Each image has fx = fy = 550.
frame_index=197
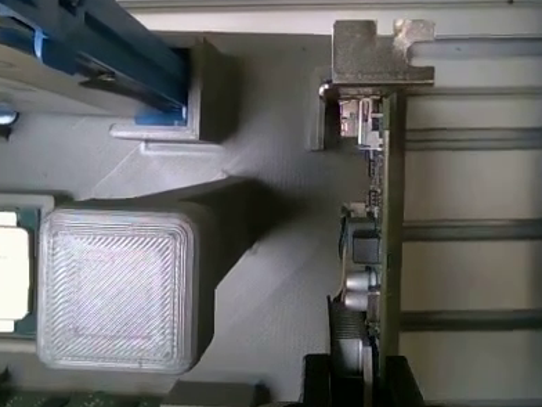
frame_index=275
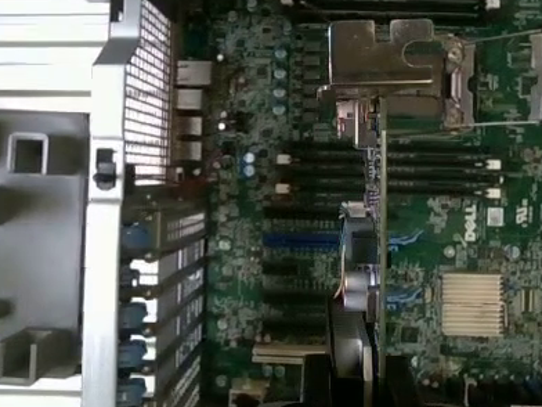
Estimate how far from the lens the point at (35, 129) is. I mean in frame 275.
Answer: 435 millimetres.
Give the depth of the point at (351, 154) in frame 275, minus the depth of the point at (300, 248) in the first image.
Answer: 163 millimetres.
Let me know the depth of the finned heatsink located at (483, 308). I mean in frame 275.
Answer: 384 millimetres.
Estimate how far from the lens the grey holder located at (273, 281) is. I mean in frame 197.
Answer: 230 millimetres.
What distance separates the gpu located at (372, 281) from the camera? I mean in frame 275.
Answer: 136 millimetres.
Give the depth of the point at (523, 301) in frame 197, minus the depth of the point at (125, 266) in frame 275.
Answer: -41 millimetres.
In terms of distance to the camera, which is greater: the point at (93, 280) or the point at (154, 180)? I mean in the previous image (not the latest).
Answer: The point at (154, 180).
